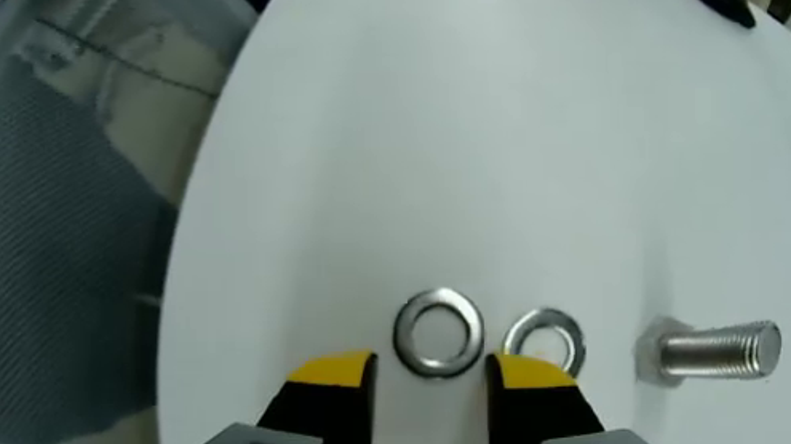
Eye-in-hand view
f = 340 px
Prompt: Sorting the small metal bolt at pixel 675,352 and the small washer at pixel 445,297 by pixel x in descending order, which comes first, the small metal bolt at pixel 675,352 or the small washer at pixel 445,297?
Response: The small metal bolt

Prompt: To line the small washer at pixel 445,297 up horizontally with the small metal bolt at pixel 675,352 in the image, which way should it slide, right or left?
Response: Right

